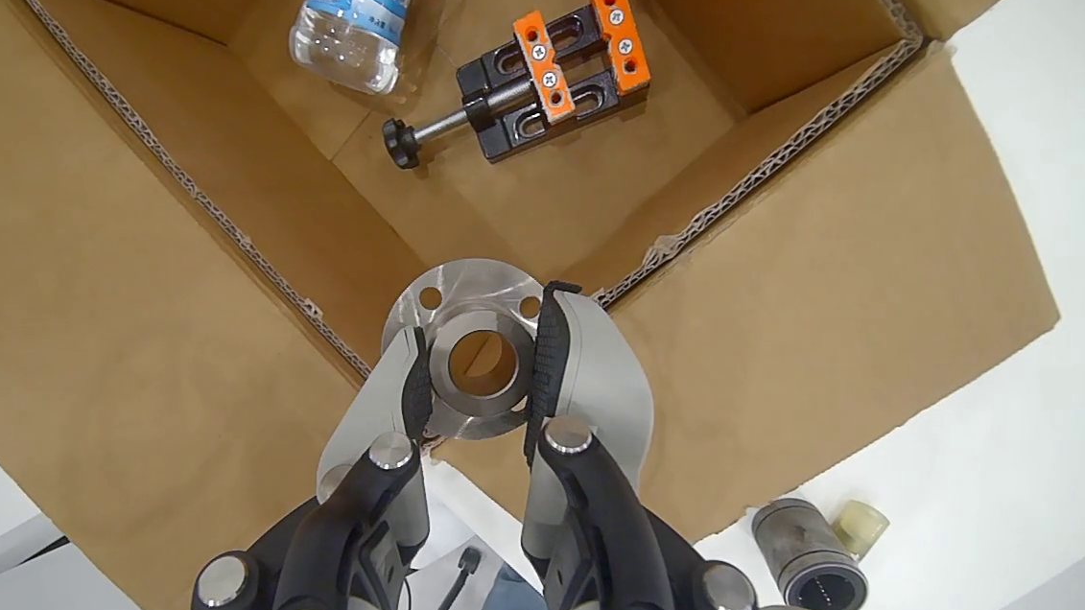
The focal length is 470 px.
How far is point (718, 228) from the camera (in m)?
0.157
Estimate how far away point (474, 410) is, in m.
0.128
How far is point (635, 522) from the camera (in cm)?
7.1
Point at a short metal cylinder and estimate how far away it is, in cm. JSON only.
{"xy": [810, 559], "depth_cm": 28.6}
